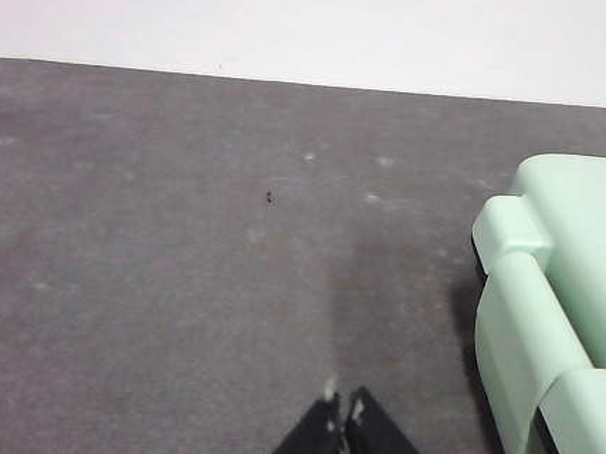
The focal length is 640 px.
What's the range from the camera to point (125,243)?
Approximately 399 mm.

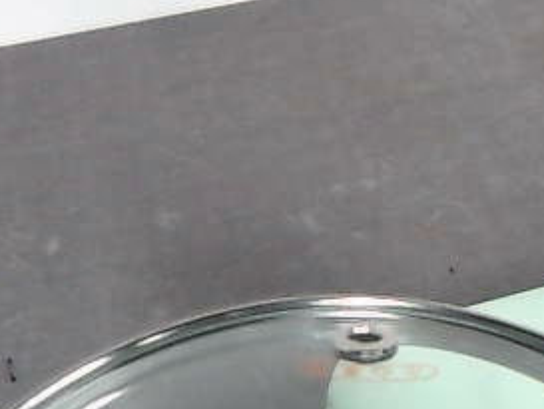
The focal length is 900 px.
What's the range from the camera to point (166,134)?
Approximately 585 mm.

